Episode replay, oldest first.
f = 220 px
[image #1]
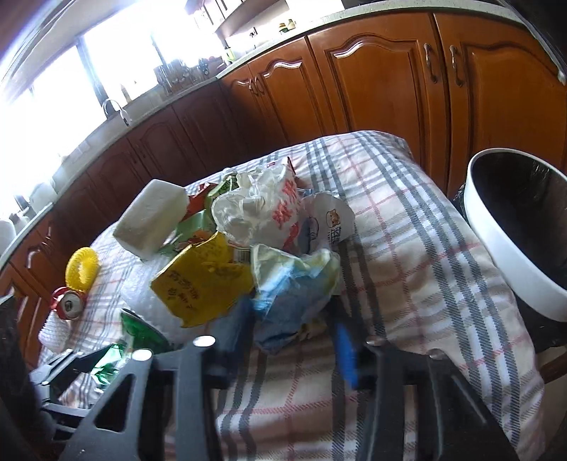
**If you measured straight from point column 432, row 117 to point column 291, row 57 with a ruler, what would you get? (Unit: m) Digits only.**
0.582

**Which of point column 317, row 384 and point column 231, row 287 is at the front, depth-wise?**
point column 317, row 384

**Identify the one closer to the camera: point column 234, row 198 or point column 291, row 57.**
point column 234, row 198

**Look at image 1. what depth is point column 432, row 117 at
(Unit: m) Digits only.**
0.436

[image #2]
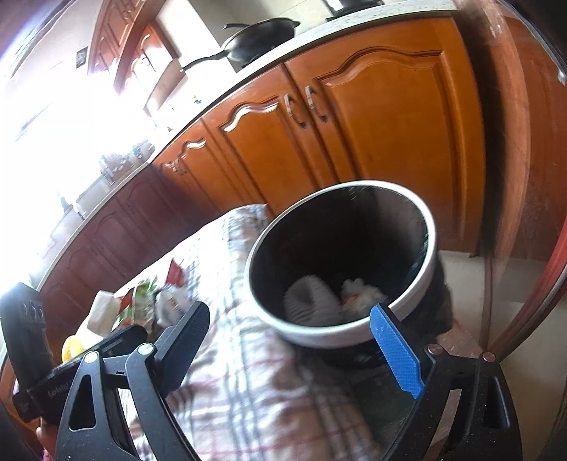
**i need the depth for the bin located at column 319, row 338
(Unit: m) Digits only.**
0.154

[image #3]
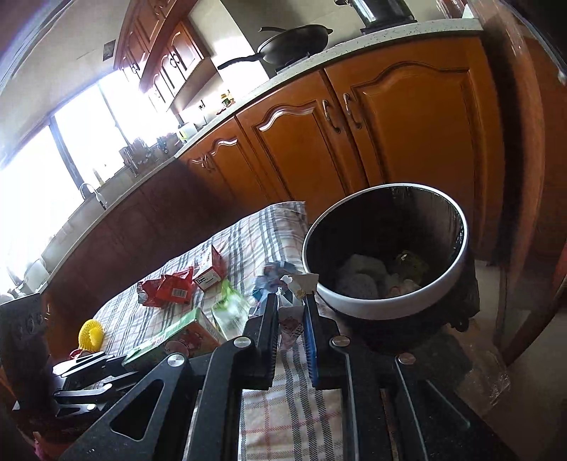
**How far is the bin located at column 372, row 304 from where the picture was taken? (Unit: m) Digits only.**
0.171

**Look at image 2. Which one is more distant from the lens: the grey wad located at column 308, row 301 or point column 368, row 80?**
point column 368, row 80

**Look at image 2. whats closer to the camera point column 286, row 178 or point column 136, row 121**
point column 286, row 178

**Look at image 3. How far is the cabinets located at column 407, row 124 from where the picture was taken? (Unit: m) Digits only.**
0.450

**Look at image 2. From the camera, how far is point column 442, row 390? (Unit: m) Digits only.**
0.045

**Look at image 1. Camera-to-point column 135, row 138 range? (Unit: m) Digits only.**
1.018

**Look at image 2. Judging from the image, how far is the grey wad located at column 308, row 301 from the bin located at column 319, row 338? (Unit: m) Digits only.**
0.121

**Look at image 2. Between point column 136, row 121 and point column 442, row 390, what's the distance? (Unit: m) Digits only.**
2.534

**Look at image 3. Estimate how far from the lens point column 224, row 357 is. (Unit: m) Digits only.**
0.071

